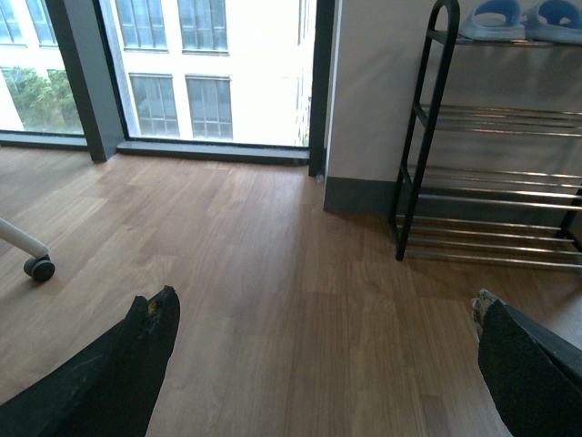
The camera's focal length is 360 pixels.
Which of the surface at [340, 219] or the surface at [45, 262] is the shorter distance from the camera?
surface at [45, 262]
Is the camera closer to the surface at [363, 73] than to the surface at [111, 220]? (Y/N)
Y
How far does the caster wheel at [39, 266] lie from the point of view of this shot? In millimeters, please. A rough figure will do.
863
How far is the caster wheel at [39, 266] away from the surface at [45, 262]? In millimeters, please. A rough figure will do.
18
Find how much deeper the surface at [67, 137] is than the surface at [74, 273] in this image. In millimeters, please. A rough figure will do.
757
